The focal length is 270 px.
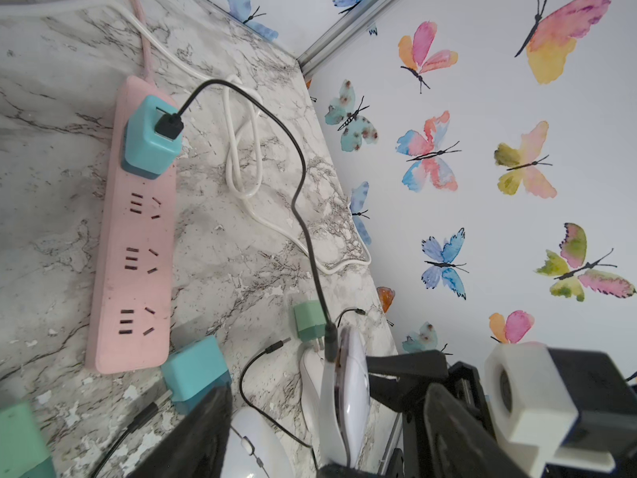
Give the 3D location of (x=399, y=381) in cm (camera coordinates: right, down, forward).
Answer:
(5.6, 9.1, 18.1)

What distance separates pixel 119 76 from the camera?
0.853 feet

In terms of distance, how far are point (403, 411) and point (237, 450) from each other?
0.148 m

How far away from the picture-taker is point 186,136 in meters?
0.303

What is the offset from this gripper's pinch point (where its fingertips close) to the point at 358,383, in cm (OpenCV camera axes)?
(1.9, 1.9, 4.4)

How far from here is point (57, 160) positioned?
0.668 feet

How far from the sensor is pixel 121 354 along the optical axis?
0.586 ft

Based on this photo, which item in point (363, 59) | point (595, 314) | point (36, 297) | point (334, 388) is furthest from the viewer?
point (363, 59)

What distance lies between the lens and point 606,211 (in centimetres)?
43.6

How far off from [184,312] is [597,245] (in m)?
0.637

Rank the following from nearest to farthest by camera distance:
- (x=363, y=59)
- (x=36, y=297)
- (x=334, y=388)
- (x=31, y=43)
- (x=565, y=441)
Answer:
1. (x=565, y=441)
2. (x=334, y=388)
3. (x=36, y=297)
4. (x=31, y=43)
5. (x=363, y=59)

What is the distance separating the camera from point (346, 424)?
0.130 meters

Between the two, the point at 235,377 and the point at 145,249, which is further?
the point at 235,377

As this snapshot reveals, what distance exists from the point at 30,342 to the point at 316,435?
291 millimetres

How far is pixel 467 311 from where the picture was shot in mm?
572

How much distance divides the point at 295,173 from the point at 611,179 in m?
0.519

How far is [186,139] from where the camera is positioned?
0.302m

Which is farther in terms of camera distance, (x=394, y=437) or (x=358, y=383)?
(x=394, y=437)

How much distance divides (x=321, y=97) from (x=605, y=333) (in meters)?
0.725

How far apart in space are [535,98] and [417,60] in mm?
224

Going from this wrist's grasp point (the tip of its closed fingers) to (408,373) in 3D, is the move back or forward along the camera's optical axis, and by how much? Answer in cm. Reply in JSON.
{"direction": "forward", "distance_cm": 8.6}

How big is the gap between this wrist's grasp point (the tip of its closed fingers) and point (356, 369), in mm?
50

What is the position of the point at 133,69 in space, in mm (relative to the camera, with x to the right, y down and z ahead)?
(-184, -159, 275)

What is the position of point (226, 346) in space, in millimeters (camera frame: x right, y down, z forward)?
(-92, 101, 269)

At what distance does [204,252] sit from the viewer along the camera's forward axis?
28.0 centimetres

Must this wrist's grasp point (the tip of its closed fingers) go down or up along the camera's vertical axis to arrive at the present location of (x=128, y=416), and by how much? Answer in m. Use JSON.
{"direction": "down", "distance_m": 0.068}

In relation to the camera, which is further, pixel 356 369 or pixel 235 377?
pixel 235 377
